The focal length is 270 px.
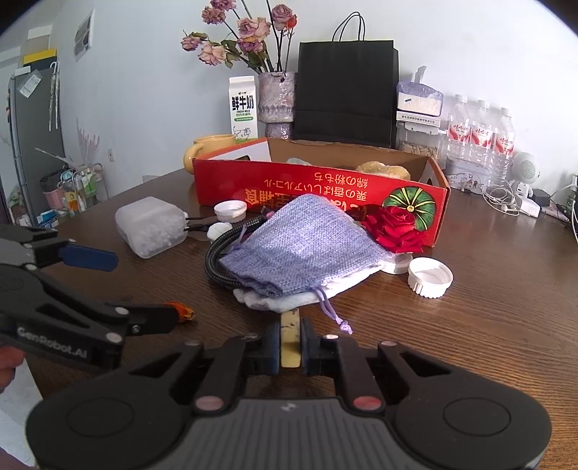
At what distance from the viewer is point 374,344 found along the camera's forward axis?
16.6 centimetres

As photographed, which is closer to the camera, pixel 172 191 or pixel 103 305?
pixel 103 305

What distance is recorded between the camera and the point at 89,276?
229 millimetres

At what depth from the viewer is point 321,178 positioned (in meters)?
0.283

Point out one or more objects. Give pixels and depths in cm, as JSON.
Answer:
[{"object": "yellowish block", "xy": [290, 338], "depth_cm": 12.0}]

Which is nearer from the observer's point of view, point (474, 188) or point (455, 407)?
point (455, 407)

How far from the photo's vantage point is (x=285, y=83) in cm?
59.4

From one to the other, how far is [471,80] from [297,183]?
59.7 cm

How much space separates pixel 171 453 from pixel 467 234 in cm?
38.6

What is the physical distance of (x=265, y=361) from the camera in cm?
9.0

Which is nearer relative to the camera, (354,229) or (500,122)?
(354,229)

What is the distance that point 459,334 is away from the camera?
0.548 ft

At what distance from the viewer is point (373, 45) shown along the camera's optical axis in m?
0.446

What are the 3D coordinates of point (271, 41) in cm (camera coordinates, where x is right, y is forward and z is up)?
(-5.2, 58.4, 63.2)

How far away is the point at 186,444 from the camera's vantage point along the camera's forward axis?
0.132 feet

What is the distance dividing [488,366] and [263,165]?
0.978ft

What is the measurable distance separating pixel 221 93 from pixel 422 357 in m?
1.010

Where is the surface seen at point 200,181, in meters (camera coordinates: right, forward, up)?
(-0.125, 0.351, 0.111)
